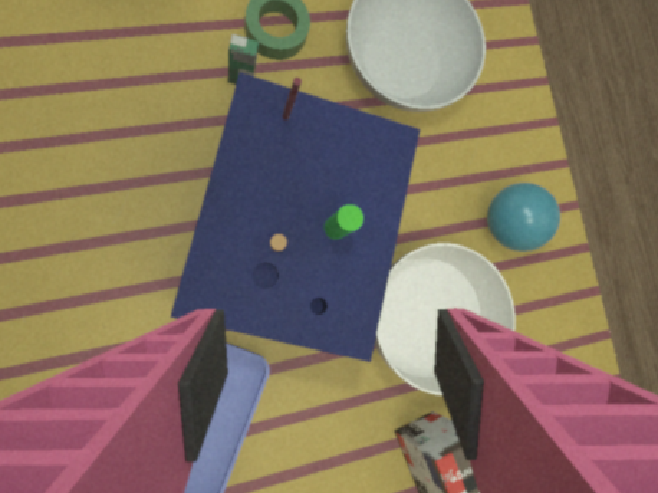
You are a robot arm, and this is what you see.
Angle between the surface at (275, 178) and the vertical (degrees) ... 90
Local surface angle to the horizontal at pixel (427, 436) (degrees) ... 90
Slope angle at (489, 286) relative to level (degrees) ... 81
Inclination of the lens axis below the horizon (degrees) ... 77
